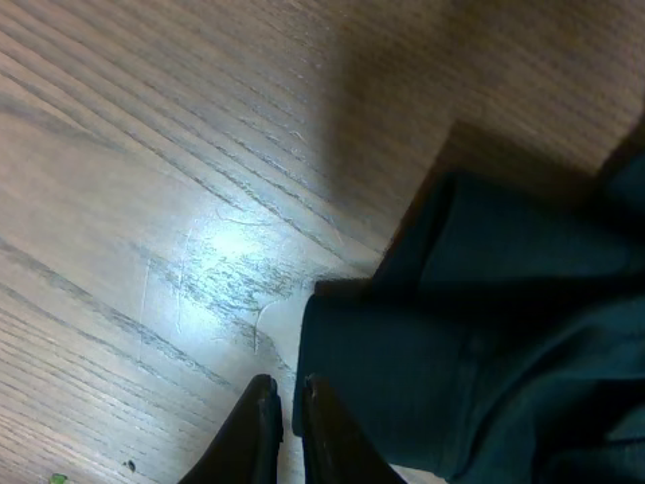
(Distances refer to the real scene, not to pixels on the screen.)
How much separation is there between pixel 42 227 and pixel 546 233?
7.76 inches

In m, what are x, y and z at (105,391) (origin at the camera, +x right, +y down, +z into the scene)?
(-0.103, 0.071, 0.198)

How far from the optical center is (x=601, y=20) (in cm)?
15.4

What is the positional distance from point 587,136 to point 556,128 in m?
0.012

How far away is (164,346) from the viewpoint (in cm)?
19.0

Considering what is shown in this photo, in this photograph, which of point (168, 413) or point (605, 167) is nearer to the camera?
point (605, 167)

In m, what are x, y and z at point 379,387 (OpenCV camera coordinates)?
(0.021, 0.056, 0.168)

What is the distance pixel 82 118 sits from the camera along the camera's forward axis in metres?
0.164

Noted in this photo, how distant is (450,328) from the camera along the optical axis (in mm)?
165

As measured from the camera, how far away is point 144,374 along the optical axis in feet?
0.638

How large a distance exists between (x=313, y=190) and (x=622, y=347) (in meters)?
0.121

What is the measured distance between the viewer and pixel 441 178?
168 mm

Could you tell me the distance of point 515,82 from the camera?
160 mm

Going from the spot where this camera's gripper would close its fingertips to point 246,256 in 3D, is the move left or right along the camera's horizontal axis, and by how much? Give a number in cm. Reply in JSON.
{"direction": "left", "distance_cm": 2.3}

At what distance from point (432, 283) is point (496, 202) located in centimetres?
3.7

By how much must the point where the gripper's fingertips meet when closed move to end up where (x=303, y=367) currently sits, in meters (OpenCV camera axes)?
(0.000, 0.016, 0.078)

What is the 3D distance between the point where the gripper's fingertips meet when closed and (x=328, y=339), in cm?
7.6

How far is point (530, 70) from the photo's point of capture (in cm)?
15.8

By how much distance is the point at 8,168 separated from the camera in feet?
0.556

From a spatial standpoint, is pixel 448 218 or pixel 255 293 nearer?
pixel 448 218

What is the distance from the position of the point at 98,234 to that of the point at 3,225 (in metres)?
0.043

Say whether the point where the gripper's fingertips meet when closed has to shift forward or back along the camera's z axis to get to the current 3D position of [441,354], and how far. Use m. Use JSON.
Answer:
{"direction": "forward", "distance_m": 0.070}

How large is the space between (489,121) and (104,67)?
5.71 inches

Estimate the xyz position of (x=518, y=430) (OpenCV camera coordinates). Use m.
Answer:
(0.072, 0.070, 0.167)

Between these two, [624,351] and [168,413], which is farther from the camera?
[168,413]
